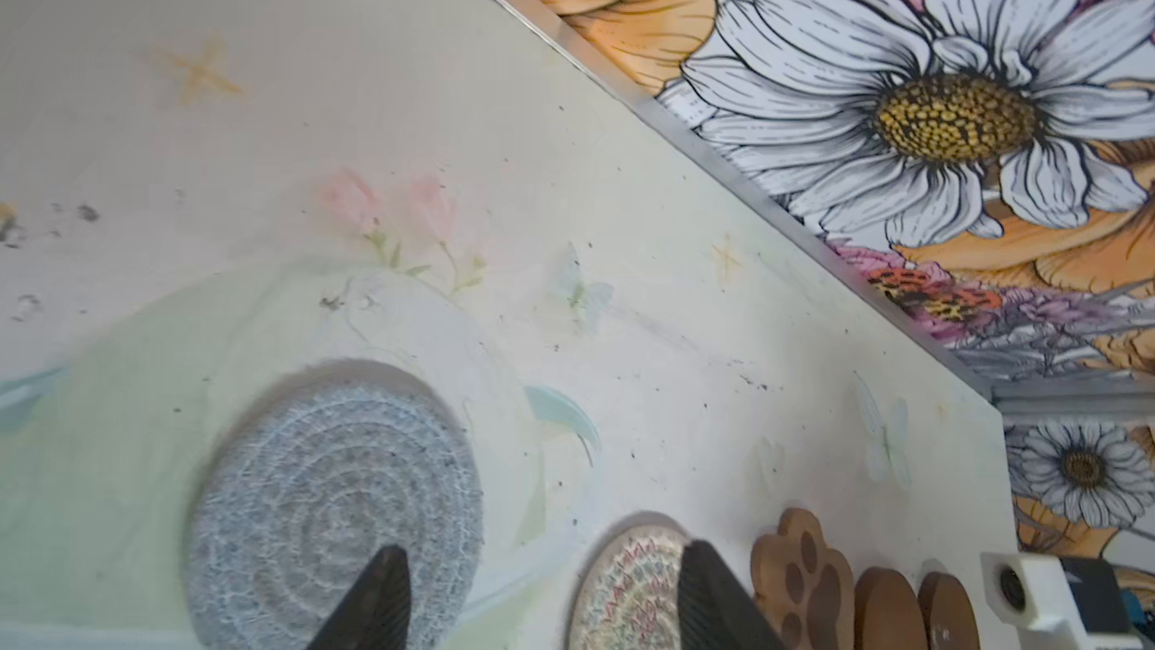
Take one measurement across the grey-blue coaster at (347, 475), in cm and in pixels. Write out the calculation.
True span ≈ 10.6 cm
Opposite edges: (187, 555), (481, 506)
Span in the image = √((481 - 187)² + (555 - 506)²) = 298 px
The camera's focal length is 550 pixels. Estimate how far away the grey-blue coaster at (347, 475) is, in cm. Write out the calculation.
Distance = focal length · true span / span in the image = 550 · 10.6 / 298 = 19.6 cm
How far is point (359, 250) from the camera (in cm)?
23.2
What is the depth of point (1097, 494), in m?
0.670
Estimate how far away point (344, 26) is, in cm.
24.9
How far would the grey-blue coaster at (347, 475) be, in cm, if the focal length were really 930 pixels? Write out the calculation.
Distance = focal length · true span / span in the image = 930 · 10.6 / 298 = 33.1 cm
